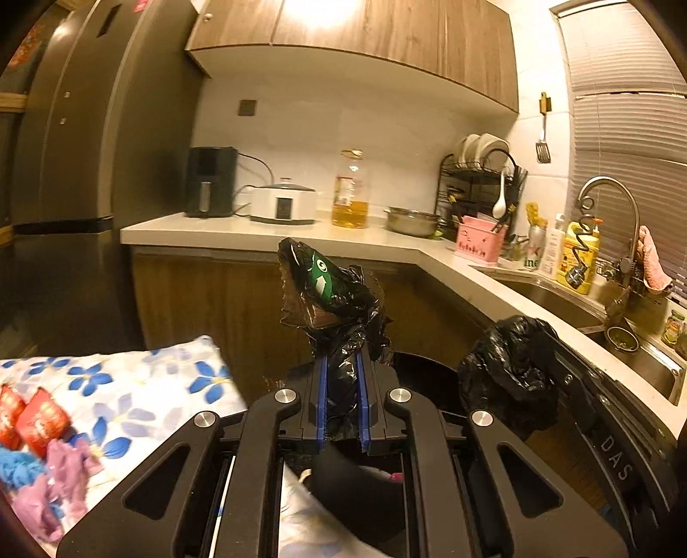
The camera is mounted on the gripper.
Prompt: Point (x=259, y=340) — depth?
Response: 834 mm

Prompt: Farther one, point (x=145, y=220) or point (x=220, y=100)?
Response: Point (x=220, y=100)

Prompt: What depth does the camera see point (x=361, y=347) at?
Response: 104 mm

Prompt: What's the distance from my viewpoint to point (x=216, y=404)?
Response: 319 mm

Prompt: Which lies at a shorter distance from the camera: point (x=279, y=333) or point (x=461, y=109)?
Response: Point (x=279, y=333)

